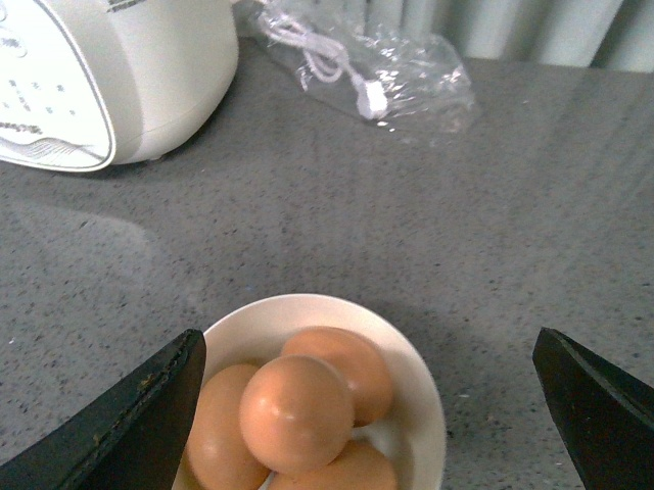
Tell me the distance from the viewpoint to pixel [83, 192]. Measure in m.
about 0.315 meters
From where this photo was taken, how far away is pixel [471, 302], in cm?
about 25.6 centimeters
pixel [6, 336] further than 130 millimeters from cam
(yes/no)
yes
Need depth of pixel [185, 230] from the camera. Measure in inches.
about 11.5 inches
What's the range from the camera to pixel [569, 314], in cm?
about 25.2 centimeters
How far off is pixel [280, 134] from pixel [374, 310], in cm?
about 19.7 centimeters
